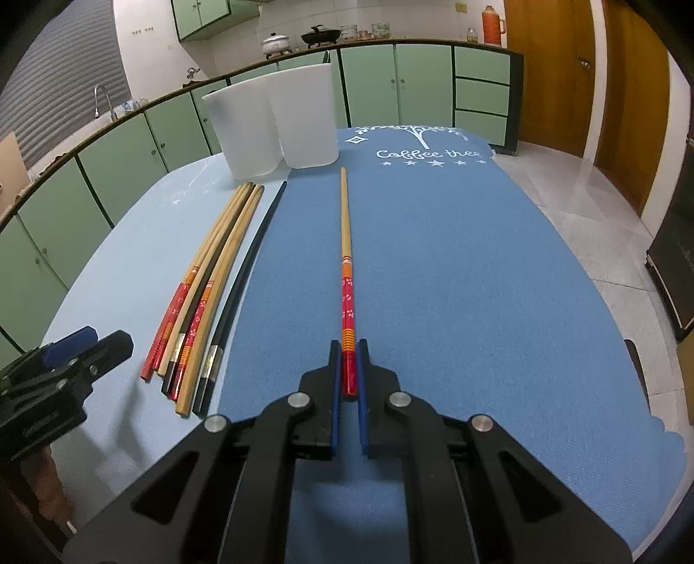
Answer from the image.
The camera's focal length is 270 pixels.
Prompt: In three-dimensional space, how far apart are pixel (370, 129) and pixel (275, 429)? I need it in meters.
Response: 0.416m

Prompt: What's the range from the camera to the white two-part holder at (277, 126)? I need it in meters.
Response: 0.256m

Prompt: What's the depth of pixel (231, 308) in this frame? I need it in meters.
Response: 0.154m

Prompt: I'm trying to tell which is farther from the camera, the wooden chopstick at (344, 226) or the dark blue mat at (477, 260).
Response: The wooden chopstick

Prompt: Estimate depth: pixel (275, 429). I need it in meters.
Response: 0.063m

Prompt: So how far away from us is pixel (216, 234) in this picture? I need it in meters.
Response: 0.213m

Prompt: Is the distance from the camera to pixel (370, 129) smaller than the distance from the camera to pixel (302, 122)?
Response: No

